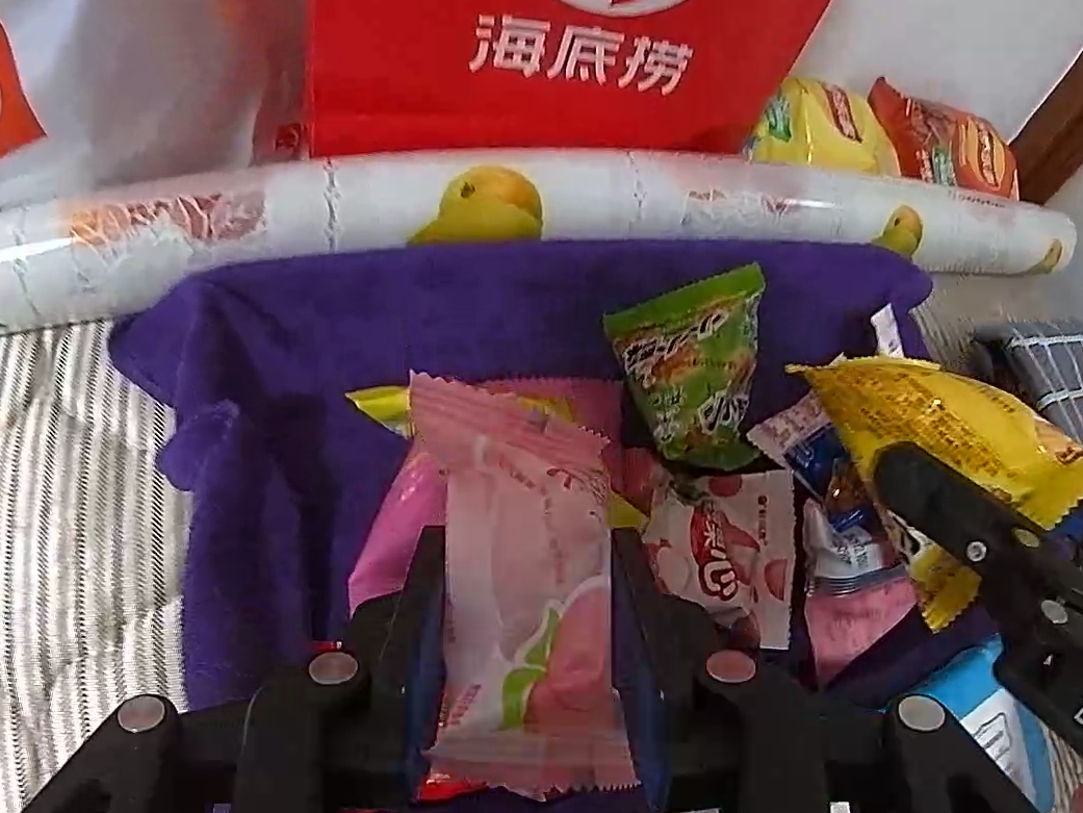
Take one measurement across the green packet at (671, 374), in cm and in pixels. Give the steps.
Actual span ≈ 5.0 cm
Edge pixels: (624, 378), (755, 367)
Apparent span = sqrt((755 - 624)^2 + (378 - 367)^2) = 131 px
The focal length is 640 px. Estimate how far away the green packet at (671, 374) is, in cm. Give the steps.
Distance from the camera = focal length * actual span / apparent span = 640 * 5.0 / 131 = 24.4 cm
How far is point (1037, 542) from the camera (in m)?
0.108
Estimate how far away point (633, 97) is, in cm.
26.7
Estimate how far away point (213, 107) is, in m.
0.221
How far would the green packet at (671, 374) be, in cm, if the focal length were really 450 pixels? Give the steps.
Distance from the camera = focal length * actual span / apparent span = 450 * 5.0 / 131 = 17.2 cm
